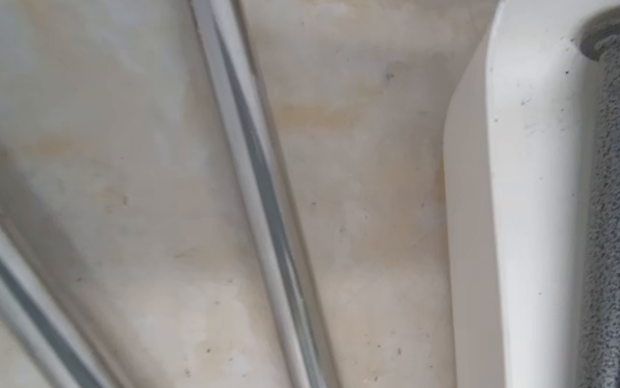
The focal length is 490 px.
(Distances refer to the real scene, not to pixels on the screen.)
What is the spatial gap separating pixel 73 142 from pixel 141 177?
27 mm

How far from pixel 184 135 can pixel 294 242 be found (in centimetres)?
6.4

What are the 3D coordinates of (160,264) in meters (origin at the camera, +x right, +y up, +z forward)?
(-0.059, -0.029, 0.212)

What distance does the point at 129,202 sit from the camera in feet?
0.706

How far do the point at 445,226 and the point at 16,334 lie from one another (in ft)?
0.560

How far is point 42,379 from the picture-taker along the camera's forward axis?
0.205 metres

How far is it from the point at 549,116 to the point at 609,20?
0.043 meters

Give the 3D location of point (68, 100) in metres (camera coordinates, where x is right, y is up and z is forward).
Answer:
(-0.091, 0.031, 0.219)

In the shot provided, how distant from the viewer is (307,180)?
0.219 m

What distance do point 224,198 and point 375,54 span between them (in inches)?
3.48

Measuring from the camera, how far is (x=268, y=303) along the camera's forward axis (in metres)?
0.212

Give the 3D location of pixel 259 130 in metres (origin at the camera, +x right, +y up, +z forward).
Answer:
(-0.017, 0.020, 0.196)

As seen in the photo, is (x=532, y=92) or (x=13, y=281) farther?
(x=532, y=92)

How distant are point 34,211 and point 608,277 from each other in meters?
0.234

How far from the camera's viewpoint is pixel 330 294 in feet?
0.699

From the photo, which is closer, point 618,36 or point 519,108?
point 618,36

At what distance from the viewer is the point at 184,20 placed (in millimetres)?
226

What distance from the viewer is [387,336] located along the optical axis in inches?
8.33

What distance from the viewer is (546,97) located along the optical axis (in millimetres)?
226

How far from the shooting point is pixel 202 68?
223 mm

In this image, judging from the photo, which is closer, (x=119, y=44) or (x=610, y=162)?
(x=610, y=162)
